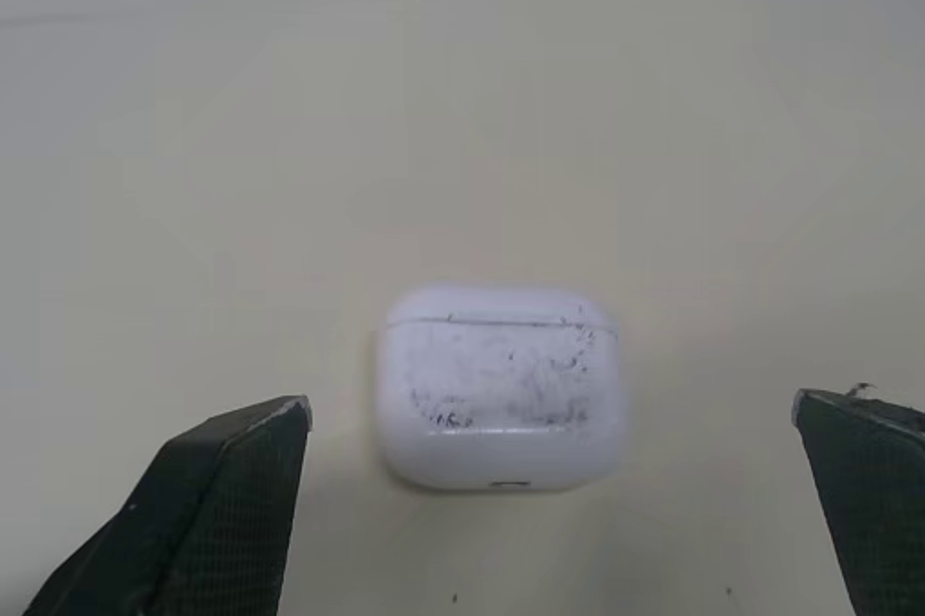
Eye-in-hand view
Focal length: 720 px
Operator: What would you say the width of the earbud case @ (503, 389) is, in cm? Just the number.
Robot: 4.9
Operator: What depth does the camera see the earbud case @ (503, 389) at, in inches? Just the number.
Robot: 5.4
